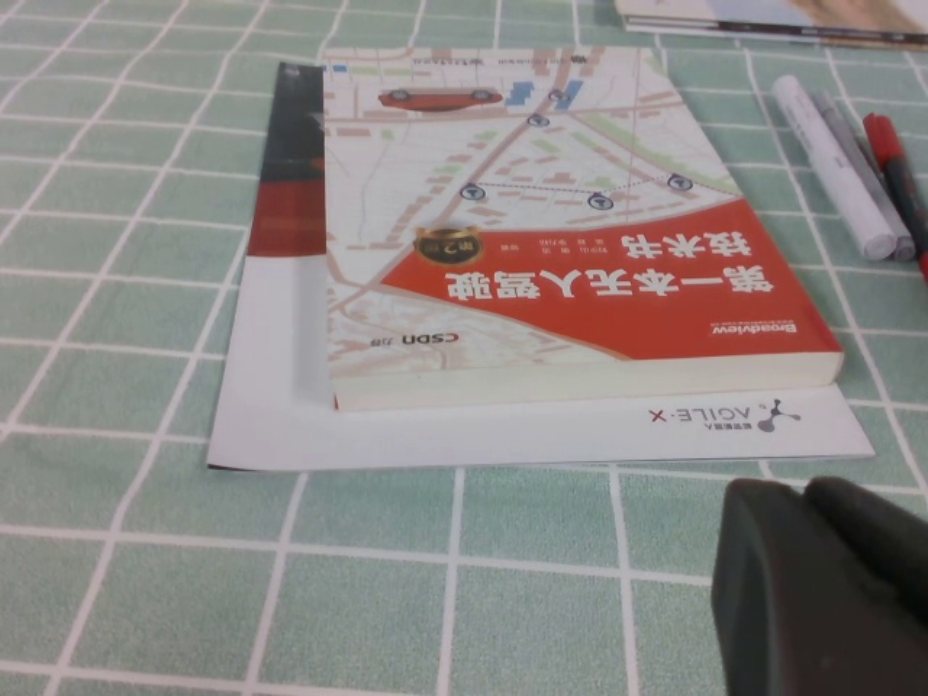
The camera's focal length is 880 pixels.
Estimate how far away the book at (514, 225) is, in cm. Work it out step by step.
Physical span ≈ 18.4 cm
Edge pixels: (327, 230), (756, 219)
Span in the image = √((756 - 327)² + (230 - 219)²) = 429 px
Distance = focal length × physical span / span in the image = 880 × 18.4 / 429 = 37.7 cm
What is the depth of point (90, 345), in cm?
34.4
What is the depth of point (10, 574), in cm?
26.8
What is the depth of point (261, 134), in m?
0.465
